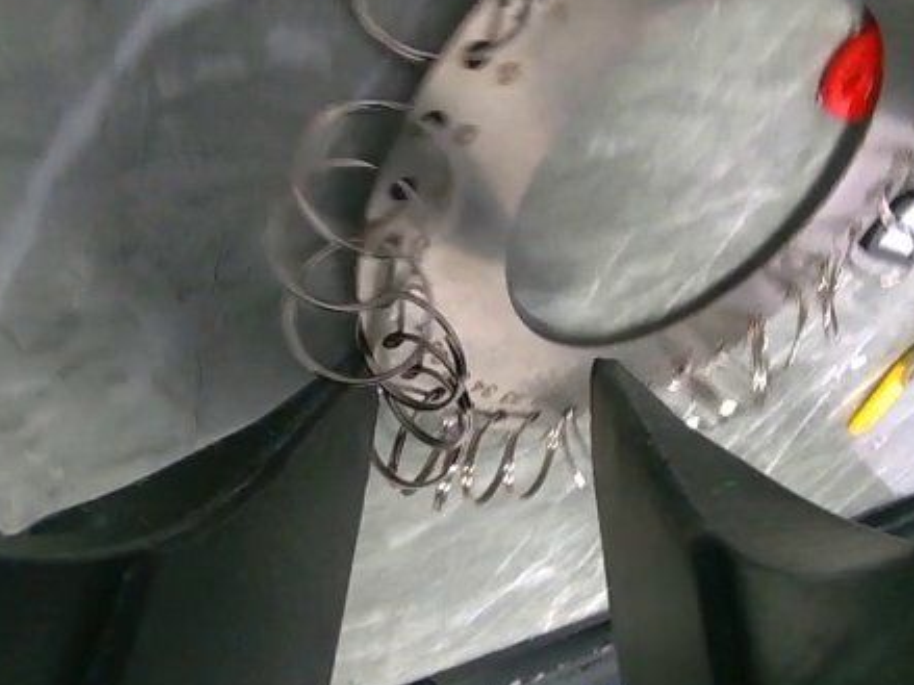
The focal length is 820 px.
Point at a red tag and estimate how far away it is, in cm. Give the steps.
Position in the image: (854, 73)
Edge pixels: (835, 116), (878, 30)
Size in pixels = sqrt((878 - 835)**2 + (116 - 30)**2) = 96 px
True size ~ 1.9 cm
Depth = focal length * true size / size in pixels = 820 * 1.9 / 96 = 16.2 cm
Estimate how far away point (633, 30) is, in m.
0.129
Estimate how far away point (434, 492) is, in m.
0.195
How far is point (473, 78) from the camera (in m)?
0.118
